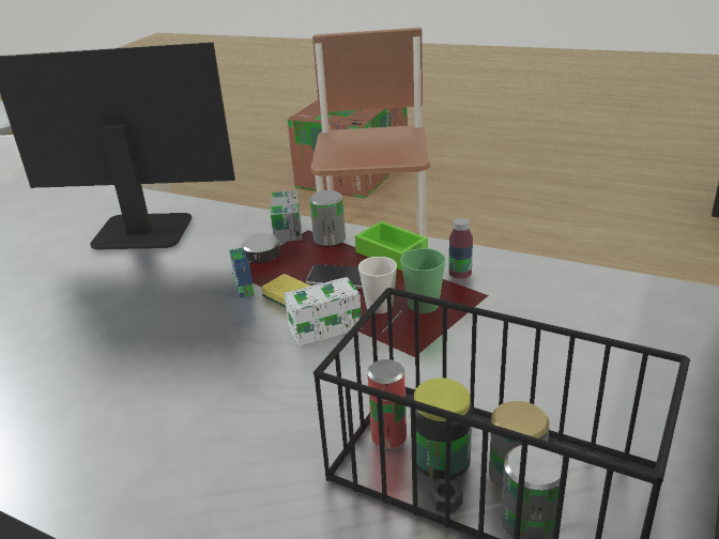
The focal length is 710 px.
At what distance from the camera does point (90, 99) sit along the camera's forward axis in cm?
154.6

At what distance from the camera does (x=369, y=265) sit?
53.93 inches

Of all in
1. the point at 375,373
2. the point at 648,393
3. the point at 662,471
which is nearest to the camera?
the point at 662,471

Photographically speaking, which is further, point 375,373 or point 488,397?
point 488,397

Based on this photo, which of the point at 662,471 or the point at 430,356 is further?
the point at 430,356

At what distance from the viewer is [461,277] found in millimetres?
1455

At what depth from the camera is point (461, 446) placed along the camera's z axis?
97.4 cm

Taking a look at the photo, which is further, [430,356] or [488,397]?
[430,356]

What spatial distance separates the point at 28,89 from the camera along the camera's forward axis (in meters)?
1.54

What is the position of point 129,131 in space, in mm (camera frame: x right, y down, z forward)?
(-522, -315, 1580)

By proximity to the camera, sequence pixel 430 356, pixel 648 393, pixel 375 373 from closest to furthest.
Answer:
pixel 375 373, pixel 648 393, pixel 430 356

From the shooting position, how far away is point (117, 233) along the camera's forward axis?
170.0 centimetres

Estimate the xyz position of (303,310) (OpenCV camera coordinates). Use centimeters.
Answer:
(-10.0, 7.3, 125.2)

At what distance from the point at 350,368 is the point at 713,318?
65.3 cm

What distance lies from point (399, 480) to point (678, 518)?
36.1cm

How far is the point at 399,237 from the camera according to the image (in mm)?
1576

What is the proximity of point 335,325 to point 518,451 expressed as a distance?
48.3cm

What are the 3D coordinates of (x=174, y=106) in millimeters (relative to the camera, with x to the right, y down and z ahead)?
(-409, -361, 1544)

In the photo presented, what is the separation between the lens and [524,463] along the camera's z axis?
32.08 inches

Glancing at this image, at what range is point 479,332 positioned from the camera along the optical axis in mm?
1297

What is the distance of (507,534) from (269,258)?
0.83 meters

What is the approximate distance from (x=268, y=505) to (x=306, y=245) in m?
0.74

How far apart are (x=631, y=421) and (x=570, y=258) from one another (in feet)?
6.34
